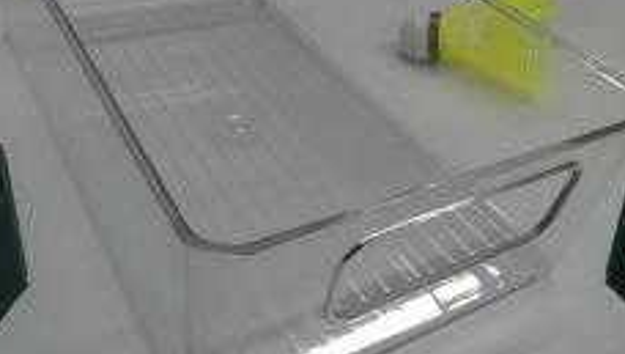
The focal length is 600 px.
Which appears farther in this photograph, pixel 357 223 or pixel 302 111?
pixel 302 111

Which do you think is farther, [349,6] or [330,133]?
[349,6]

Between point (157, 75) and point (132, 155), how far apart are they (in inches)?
6.92

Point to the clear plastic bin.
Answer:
[283,327]

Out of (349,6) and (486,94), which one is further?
(349,6)

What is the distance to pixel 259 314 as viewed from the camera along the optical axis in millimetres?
133

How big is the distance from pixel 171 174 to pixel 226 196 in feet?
0.082

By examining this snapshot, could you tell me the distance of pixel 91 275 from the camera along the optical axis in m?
0.195

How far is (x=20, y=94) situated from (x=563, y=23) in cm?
35.0

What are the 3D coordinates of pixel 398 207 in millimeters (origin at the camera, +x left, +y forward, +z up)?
(-19, 132, -7)

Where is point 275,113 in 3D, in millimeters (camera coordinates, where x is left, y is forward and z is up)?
(18, 284, 30)

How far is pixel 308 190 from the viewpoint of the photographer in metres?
0.245

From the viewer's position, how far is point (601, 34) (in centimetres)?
41.8

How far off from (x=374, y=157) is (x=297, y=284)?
14.5 cm

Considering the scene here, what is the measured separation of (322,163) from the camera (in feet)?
0.854

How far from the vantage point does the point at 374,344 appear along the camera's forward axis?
0.609 ft

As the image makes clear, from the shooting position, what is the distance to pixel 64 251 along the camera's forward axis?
0.201 m

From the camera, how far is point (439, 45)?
255mm
